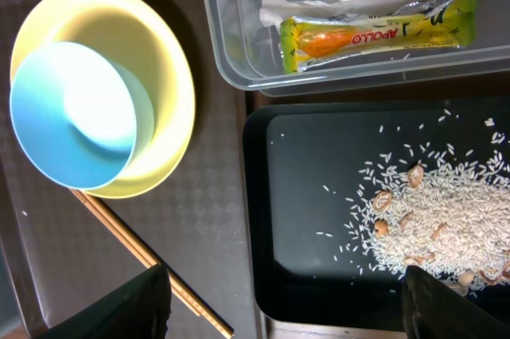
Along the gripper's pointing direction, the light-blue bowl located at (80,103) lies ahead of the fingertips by 9.1 inches.
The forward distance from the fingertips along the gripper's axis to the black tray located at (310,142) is 7.6 inches.
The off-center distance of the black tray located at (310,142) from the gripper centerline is 0.9 inches right.
